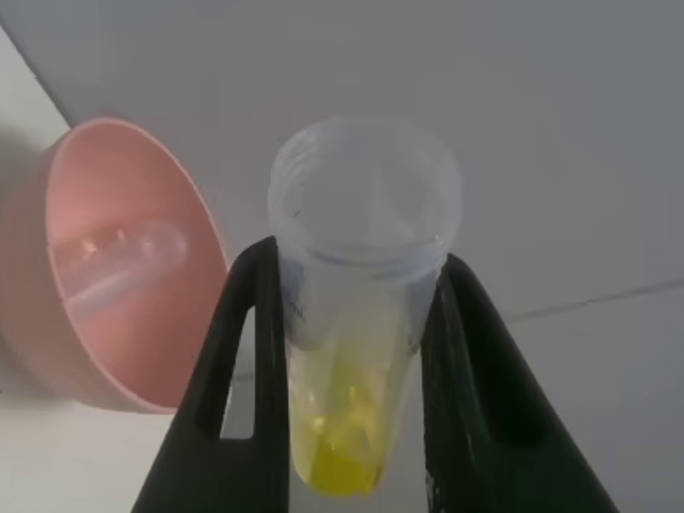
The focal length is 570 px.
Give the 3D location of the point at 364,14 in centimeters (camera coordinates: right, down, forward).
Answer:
(1.2, -12.9, 31.3)

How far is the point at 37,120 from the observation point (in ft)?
1.061

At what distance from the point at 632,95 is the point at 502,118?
2.80 inches

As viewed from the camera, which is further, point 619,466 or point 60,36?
point 619,466

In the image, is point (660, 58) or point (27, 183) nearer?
point (27, 183)

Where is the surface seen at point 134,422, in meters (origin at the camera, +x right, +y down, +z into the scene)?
(-0.125, 0.100, 0.330)

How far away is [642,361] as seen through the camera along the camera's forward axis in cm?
46.5

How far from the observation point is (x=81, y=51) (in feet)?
1.063

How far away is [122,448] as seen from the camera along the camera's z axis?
0.314m

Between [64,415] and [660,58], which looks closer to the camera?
[64,415]

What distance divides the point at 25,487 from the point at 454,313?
24.1cm

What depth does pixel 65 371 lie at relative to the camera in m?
0.226

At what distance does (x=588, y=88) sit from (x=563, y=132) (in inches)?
1.08

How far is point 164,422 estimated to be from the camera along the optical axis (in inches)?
14.05

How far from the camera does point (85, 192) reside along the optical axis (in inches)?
11.59

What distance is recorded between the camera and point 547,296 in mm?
428

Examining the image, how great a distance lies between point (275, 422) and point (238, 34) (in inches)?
11.17
